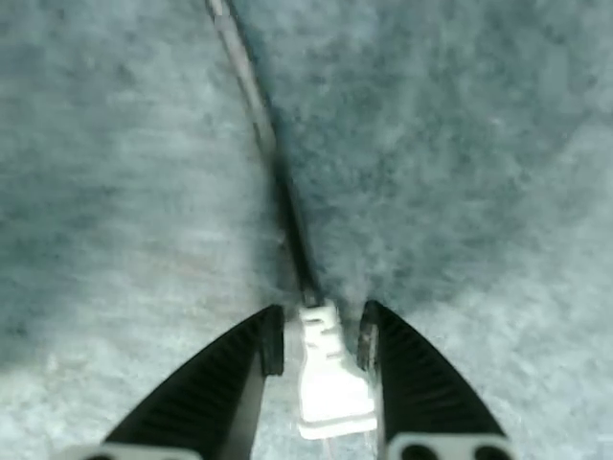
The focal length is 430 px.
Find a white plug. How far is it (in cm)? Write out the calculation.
Location: (337, 400)
Endpoints: (337, 311), (337, 435)
Size in pixels = 435 - 311 = 124 px
Actual size ≈ 3.2 cm
Distance = focal length · actual size / size in pixels = 430 · 3.2 / 124 = 11.1 cm
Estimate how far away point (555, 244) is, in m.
0.117
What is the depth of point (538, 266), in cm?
12.0
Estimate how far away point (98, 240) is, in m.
0.104
